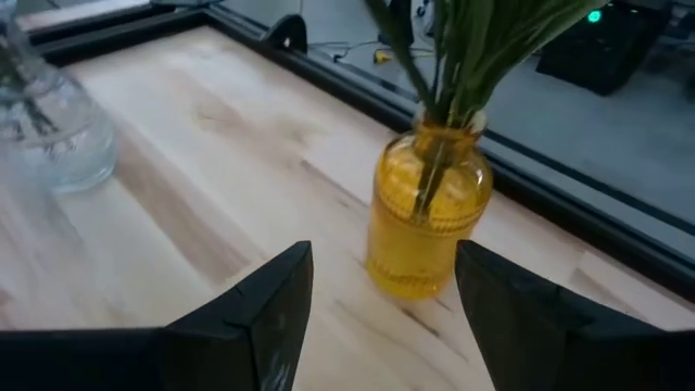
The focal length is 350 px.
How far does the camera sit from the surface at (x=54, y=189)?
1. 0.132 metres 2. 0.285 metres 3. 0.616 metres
2. 0.285 metres

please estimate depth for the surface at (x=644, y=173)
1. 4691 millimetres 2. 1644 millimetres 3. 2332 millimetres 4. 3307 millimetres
2. 1644 millimetres

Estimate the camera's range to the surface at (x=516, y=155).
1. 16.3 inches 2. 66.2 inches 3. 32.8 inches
2. 66.2 inches

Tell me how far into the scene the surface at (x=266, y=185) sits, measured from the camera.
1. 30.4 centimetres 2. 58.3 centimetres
1. 30.4 centimetres

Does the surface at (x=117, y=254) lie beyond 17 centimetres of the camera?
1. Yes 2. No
1. Yes

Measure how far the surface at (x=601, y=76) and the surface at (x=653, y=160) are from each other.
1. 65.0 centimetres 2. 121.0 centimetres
1. 65.0 centimetres

